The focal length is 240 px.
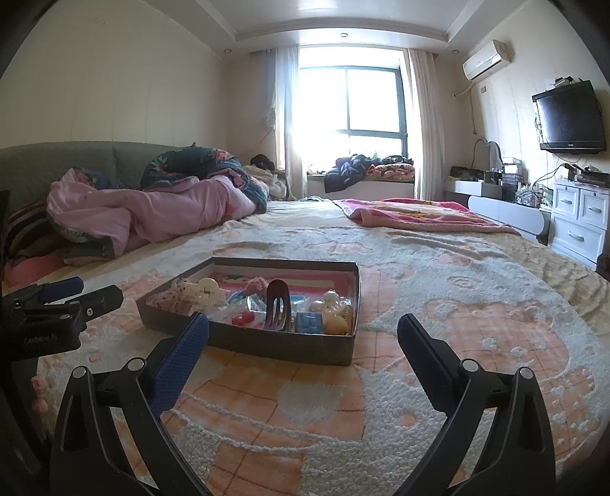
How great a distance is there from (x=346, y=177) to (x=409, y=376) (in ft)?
9.22

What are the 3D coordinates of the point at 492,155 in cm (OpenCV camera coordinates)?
(239.7, -119.5, 203.8)

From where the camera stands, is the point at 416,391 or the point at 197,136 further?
the point at 197,136

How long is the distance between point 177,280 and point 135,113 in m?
1.90

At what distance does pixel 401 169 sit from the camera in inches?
105.19

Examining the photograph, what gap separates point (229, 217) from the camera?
41.18 inches

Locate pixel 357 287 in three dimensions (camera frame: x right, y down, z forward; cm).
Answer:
(7.9, 5.2, 32.5)

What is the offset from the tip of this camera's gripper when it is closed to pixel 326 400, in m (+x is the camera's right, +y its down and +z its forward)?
(0.019, 0.092, 0.043)

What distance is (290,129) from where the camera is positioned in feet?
8.33

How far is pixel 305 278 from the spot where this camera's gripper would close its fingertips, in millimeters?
304

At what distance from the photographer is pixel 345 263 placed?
41.7 cm

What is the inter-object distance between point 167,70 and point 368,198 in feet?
9.04

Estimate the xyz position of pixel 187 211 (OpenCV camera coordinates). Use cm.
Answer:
(-45.0, -15.2, 83.4)

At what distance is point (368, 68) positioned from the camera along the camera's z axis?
9.084ft

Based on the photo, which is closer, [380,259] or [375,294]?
[375,294]

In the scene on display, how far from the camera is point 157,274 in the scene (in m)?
0.48

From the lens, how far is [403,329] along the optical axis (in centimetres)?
10.2

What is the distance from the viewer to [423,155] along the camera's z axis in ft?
7.90

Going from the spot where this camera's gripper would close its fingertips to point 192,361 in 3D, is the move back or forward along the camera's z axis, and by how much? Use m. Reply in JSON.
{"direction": "back", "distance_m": 0.043}

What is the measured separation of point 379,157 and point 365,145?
0.35 m

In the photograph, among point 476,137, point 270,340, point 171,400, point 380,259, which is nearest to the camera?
point 171,400

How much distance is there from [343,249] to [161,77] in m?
2.34

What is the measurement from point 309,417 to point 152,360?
0.462ft

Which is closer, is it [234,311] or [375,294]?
[234,311]

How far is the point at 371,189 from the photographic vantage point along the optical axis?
277.3 centimetres

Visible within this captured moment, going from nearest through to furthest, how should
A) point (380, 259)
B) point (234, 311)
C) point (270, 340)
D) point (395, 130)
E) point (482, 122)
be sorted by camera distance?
point (270, 340)
point (234, 311)
point (380, 259)
point (482, 122)
point (395, 130)

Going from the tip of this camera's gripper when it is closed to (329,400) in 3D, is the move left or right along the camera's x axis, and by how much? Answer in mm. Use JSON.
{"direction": "right", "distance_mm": 22}
